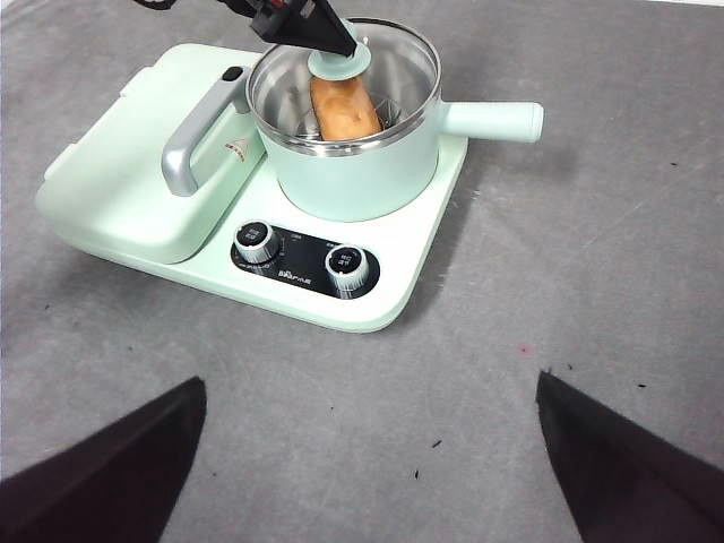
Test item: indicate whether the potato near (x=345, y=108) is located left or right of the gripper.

left

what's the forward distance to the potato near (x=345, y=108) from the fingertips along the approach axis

12.6 in

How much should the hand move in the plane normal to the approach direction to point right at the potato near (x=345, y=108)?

left 0.8 in, then up 1.8 in

